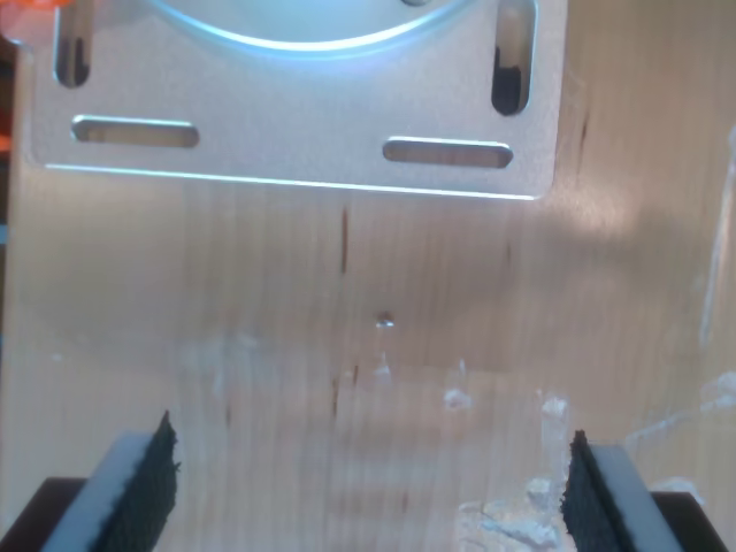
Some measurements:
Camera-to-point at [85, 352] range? Roughly 0.180 m.
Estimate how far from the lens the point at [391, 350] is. Roughly 0.177 m.
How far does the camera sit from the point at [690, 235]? Roughly 0.173 m.
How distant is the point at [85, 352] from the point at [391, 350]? Roughly 0.078 m.
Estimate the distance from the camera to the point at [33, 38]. Roughly 0.171 m.
